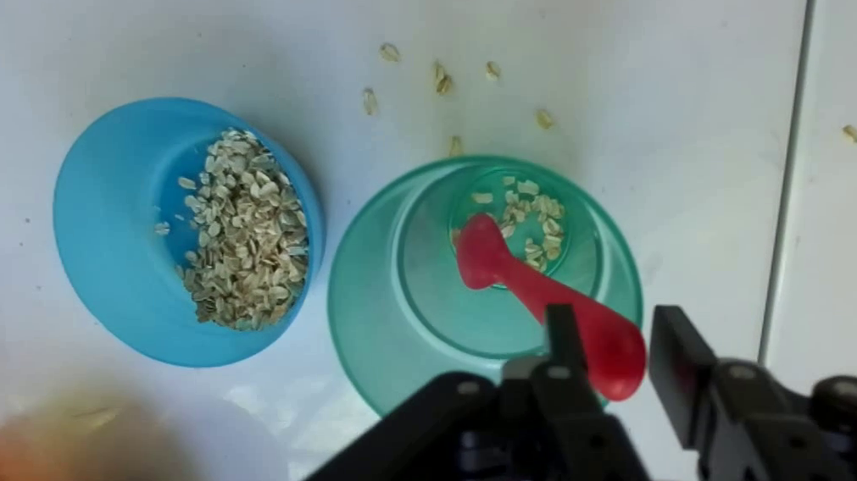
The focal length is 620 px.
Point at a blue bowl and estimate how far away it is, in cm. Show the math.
Position in the image: (119, 227)
Edge pixels: (115, 335), (252, 128)
Size in the image = √((252 - 115)² + (335 - 128)²) = 248 px
Physical size ≈ 11.5 cm
Distance from the camera = focal length · physical size / size in the image = 620 · 11.5 / 248 = 28.8 cm
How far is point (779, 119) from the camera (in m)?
0.29
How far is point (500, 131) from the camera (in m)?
0.29
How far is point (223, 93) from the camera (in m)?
0.30
